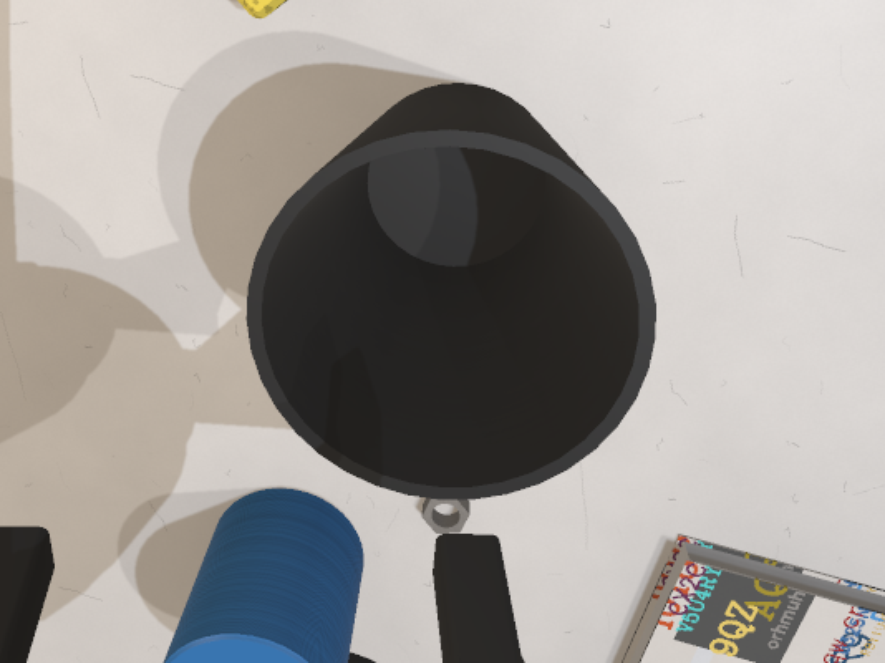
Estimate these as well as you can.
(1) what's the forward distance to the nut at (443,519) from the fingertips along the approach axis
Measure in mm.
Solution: 122 millimeters
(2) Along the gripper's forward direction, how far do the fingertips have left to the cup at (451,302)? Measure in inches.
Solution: 4.5 inches
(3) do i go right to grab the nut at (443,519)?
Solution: yes
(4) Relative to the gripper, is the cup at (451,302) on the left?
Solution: no
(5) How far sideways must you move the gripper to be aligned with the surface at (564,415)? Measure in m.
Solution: right by 0.062 meters
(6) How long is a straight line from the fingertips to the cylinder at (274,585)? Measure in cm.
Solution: 13.4 centimeters
